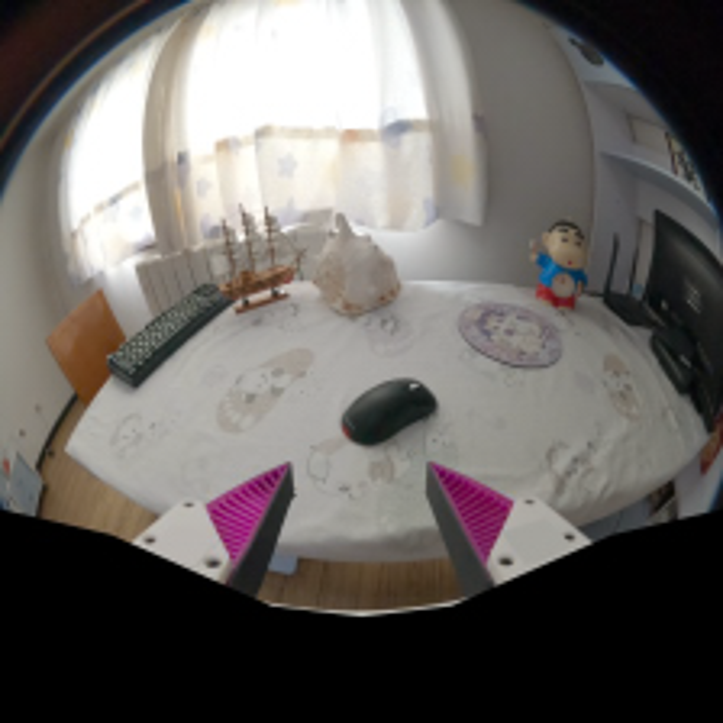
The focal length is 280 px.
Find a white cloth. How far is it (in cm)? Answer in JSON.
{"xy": [592, 434], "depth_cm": 29.4}
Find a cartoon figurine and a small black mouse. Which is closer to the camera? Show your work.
Cartoon figurine: at (563, 259), depth ≈ 48.5 cm
Small black mouse: at (385, 411), depth ≈ 33.6 cm
Compare the depths: 33.6 < 48.5
Answer: small black mouse
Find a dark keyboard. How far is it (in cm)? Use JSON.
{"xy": [143, 353], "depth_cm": 42.3}
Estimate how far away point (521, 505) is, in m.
0.093
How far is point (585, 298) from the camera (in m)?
0.622
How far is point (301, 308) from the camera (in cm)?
59.4
